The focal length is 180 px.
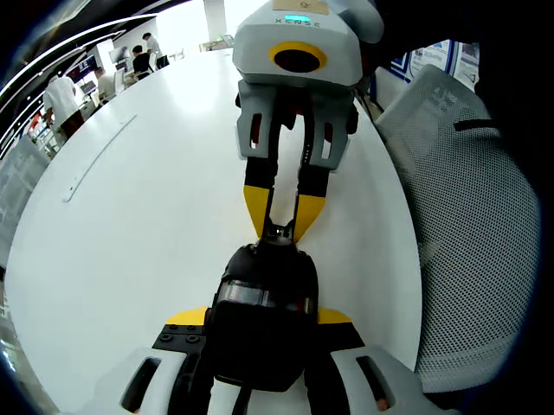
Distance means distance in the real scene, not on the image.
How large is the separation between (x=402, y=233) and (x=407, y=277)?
0.050 m

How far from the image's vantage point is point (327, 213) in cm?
17.5

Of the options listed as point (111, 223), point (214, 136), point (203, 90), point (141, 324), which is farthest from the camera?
point (203, 90)

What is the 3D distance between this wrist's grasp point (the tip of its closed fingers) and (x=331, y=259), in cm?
6.6

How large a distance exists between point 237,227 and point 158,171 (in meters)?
0.157

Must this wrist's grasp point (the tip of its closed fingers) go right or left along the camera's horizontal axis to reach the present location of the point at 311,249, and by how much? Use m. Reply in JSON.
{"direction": "right", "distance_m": 0.034}

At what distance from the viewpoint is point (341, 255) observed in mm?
153

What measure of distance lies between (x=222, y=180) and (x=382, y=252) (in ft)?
0.614

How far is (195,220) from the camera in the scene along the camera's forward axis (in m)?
0.178

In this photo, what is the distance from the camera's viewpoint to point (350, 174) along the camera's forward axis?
0.201m

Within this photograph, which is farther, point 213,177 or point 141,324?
point 213,177

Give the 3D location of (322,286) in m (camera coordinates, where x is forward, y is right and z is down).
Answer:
(0.141, 0.045, 0.058)

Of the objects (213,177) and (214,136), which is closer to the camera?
(213,177)

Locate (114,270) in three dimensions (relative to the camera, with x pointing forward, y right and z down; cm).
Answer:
(15.1, -17.9, 6.2)

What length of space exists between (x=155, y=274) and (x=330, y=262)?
0.546 ft

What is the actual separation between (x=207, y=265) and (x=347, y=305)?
12.7 centimetres

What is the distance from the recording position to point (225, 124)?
0.268 meters

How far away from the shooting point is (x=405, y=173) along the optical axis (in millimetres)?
203

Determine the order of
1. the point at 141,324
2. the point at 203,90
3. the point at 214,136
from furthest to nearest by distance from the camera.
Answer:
the point at 203,90
the point at 214,136
the point at 141,324

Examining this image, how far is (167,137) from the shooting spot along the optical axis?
0.878 feet

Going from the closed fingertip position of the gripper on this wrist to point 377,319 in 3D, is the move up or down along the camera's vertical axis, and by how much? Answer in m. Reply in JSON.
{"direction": "down", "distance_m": 0.030}

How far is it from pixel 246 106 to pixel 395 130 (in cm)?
25.8

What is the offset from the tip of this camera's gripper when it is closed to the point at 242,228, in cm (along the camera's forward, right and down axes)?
(5.6, -2.8, -4.8)

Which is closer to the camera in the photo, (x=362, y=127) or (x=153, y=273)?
(x=153, y=273)

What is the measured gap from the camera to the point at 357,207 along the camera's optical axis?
0.177 metres

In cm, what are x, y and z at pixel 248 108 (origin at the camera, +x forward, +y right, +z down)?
(11.9, -1.5, -8.1)

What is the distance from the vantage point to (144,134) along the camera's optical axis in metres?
0.293
